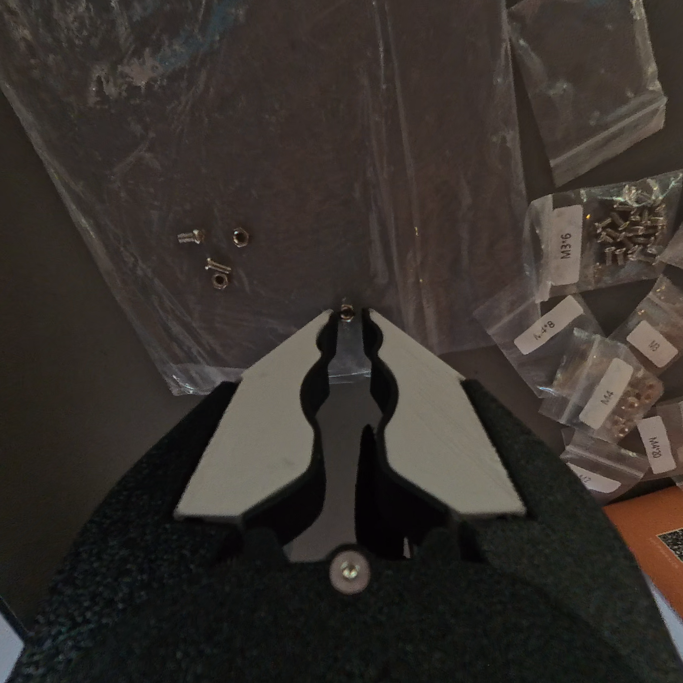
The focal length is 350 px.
**Question:** Work out how far the spot at column 496, row 237 is from the camera's viewpoint.
(A) 30.1 centimetres
(B) 138.5 centimetres
(C) 14.1 centimetres
(D) 64.6 centimetres
**Answer:** C

**Question:** Depth order question: does the spot at column 260, row 372 come after the spot at column 458, row 113 going away from the camera?
(A) Yes
(B) No
**Answer:** B

**Question:** Checking: how far is the spot at column 401, row 162 from my camera right now?
(A) 6.0 centimetres
(B) 13.4 centimetres
(C) 8.9 centimetres
(D) 4.0 centimetres
**Answer:** B

**Question:** How far away does the spot at column 506, row 442 sit from the point where this was shot?
(A) 4.5 centimetres
(B) 7.5 centimetres
**Answer:** B

**Question:** Say how far the spot at column 260, row 372 is from the spot at column 458, row 113.
(A) 11.6 centimetres
(B) 24.4 centimetres
**Answer:** A

